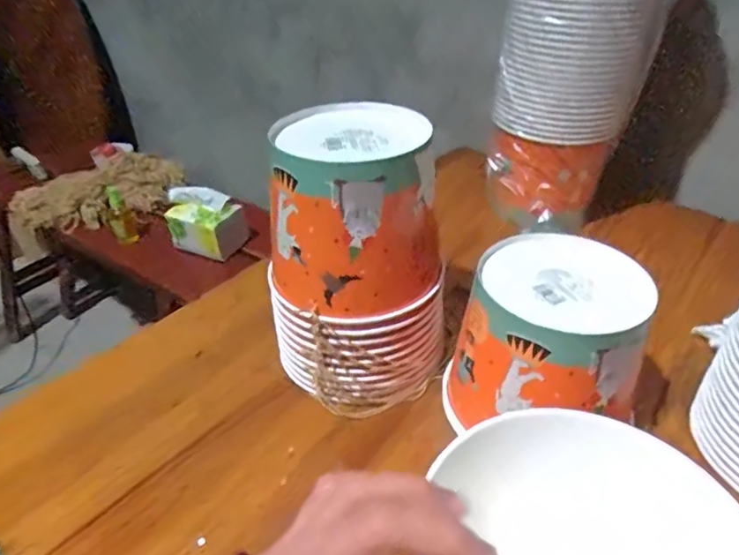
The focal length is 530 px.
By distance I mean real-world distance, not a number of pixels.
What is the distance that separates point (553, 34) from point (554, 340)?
15.70 inches

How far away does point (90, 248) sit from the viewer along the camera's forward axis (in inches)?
48.96

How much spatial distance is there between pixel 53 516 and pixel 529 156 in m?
0.62

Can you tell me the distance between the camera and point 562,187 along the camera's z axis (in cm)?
69.4

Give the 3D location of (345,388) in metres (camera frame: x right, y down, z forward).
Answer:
(-0.022, 0.102, 0.487)

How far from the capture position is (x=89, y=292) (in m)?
1.57

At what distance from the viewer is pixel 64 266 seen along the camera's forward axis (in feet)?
4.87

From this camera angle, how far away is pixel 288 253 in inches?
16.90

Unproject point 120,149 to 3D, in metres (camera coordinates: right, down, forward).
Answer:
(-0.591, -0.303, 1.257)

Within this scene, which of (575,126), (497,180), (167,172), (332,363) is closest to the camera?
(332,363)

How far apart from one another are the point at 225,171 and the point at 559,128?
3.252ft

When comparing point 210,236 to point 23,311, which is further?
point 23,311

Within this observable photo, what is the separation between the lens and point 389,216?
39.9cm

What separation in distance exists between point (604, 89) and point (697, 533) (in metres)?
0.49

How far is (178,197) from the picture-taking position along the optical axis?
3.381ft

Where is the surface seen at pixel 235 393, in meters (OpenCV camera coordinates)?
(-0.127, 0.110, 0.502)

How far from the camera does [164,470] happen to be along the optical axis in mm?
438

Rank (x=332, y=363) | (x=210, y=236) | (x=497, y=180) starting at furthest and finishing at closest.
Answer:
(x=210, y=236), (x=497, y=180), (x=332, y=363)

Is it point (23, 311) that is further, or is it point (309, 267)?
point (23, 311)

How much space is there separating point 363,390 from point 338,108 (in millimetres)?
252

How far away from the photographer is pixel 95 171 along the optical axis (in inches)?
46.83

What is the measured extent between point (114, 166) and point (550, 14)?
97.7cm

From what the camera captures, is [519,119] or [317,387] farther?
[519,119]
